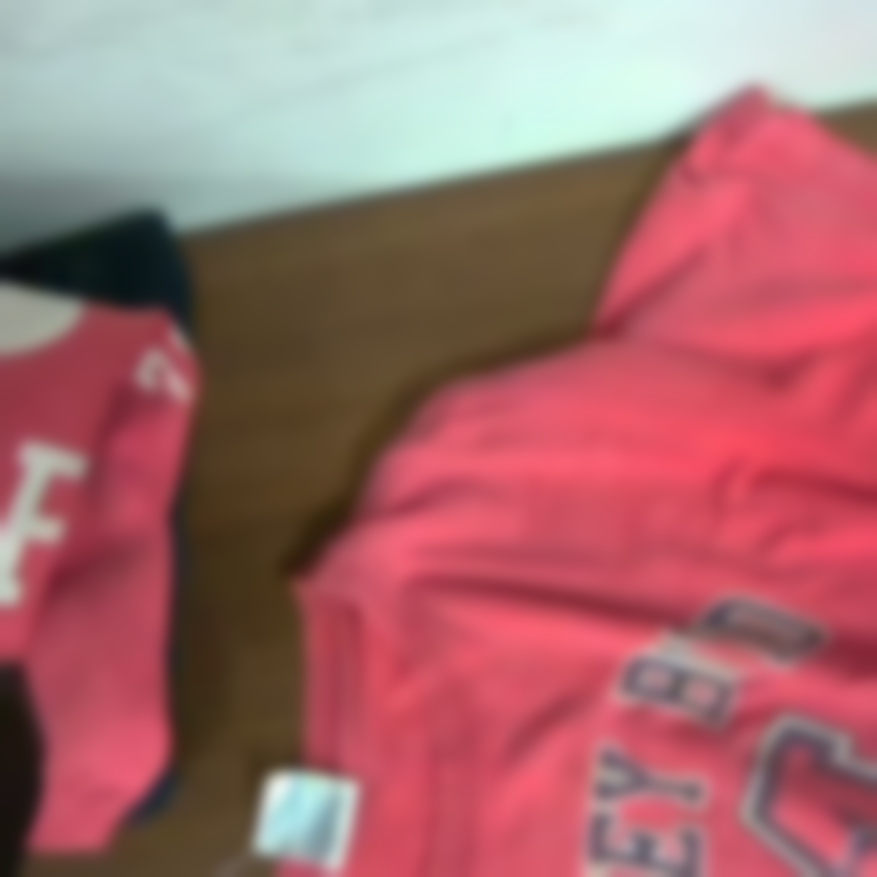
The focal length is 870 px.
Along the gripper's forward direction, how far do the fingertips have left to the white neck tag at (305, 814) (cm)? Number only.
16.4

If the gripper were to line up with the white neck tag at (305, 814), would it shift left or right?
left

